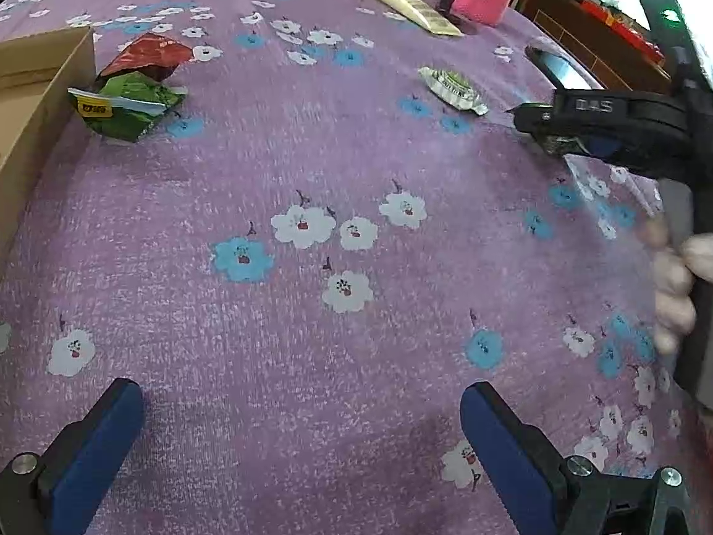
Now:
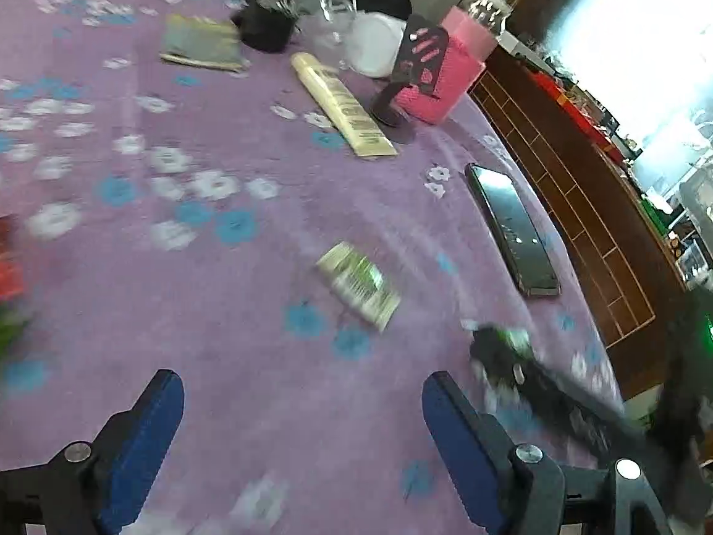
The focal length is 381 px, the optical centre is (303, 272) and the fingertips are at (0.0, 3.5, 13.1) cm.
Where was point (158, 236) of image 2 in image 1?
[287, 58]
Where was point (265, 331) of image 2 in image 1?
[384, 108]
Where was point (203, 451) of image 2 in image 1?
[347, 165]
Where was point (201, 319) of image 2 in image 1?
[332, 98]
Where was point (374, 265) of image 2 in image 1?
[461, 76]
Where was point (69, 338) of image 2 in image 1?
[224, 107]
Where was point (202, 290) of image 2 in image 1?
[329, 85]
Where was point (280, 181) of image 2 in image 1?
[375, 40]
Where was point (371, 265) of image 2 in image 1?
[459, 75]
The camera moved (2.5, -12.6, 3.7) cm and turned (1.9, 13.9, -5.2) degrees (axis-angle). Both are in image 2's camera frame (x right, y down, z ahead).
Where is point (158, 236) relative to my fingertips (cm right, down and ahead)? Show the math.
In image 1: (287, 58)
Lens distortion: too large to triangulate
Depth ≈ 19.9 cm
Right of the camera ≈ -8.0 cm
Down from the camera ≈ -2.0 cm
Offset = (right, down, depth) - fingertips = (-8.0, -2.0, 19.9) - (0.0, 3.5, 13.1) = (-8.0, -5.5, 6.8) cm
Between the fingers? no
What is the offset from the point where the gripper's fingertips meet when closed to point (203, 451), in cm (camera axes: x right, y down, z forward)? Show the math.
In image 1: (347, 165)
Lens distortion: too large to triangulate
Depth ≈ 15.1 cm
Right of the camera ≈ -4.4 cm
Down from the camera ≈ 7.9 cm
Offset = (right, down, depth) - fingertips = (-4.4, 7.9, 15.1) - (0.0, 3.5, 13.1) = (-4.4, 4.4, 2.0) cm
Between the fingers? no
